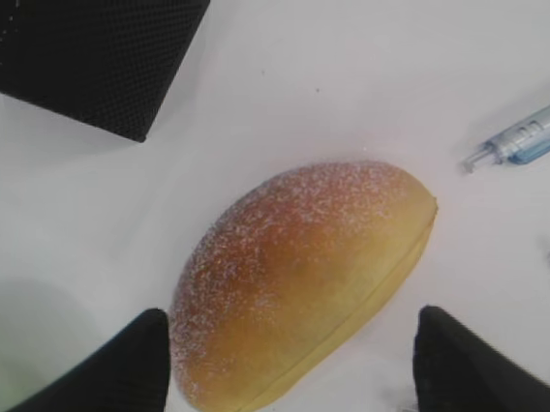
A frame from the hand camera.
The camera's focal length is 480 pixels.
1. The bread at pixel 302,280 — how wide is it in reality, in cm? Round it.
~6 cm
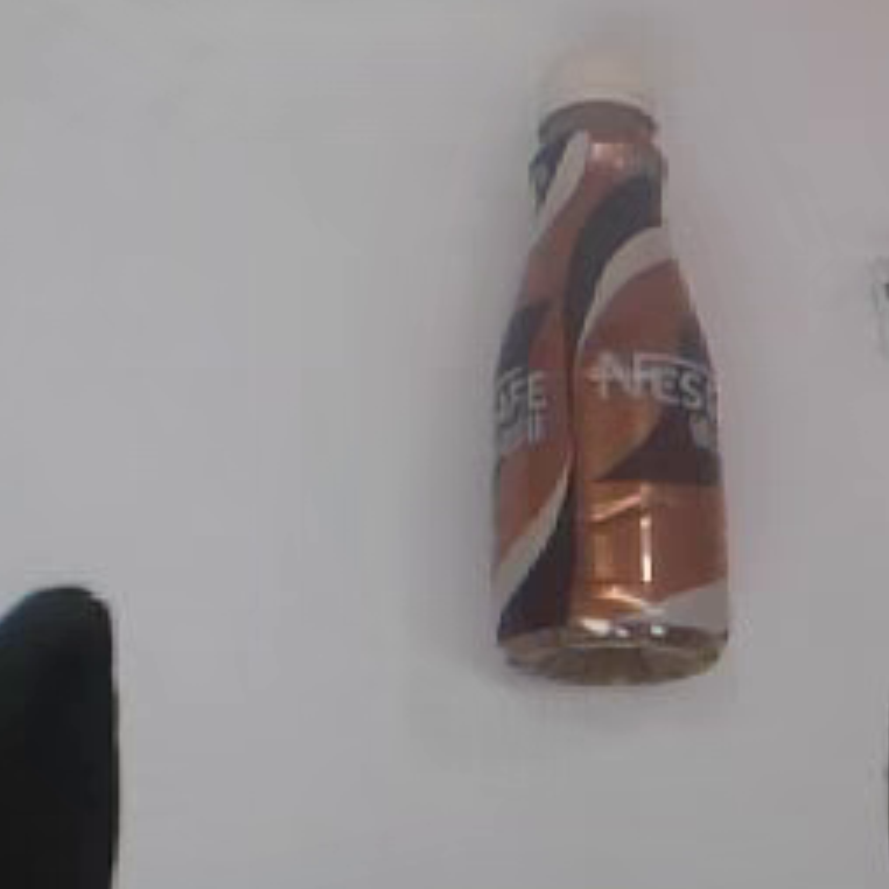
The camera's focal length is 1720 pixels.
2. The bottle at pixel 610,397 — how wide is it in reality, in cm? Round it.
~5 cm
